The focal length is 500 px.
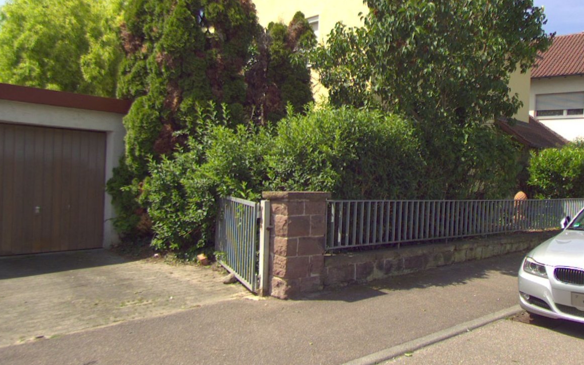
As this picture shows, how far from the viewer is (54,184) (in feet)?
29.3

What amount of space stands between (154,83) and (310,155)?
11.9 ft

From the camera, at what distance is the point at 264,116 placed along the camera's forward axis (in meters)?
9.46

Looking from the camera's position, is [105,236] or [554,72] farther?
[554,72]

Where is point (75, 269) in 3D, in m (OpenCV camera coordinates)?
(-3.19, 1.23, 7.57)

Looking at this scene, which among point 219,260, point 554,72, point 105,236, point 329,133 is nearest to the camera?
point 329,133

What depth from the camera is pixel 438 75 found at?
8.35 m

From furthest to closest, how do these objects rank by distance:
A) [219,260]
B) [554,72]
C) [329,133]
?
[554,72] > [219,260] > [329,133]

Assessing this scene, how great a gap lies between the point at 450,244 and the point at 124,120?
5.94 metres

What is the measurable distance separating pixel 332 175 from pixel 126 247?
14.9ft

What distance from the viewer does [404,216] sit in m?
7.51

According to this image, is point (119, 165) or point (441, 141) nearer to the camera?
point (441, 141)

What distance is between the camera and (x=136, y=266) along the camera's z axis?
7819 mm

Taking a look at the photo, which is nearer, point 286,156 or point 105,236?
point 286,156

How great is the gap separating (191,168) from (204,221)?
2.81 ft

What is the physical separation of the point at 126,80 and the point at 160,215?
2.64 meters

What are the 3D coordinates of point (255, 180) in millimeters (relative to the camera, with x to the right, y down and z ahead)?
(-523, -32, 7250)

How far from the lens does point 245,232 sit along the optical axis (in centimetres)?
646

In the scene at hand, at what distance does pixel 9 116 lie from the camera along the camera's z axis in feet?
27.0

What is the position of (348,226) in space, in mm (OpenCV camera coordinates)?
(776, 572, 6697)

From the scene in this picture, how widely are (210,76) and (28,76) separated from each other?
7234 millimetres

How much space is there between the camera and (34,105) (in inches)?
333

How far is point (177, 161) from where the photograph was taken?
8366mm
